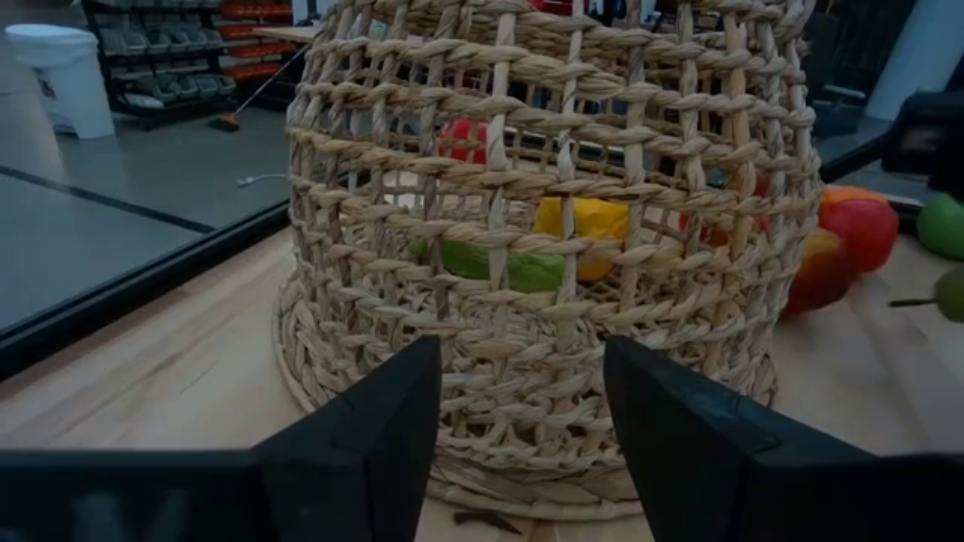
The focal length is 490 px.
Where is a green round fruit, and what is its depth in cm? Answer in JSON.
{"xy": [942, 213], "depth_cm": 56.6}
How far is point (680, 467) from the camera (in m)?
0.075
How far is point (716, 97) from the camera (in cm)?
19.4
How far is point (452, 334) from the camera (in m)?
0.204
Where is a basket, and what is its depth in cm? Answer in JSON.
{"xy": [651, 122], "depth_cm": 20.0}
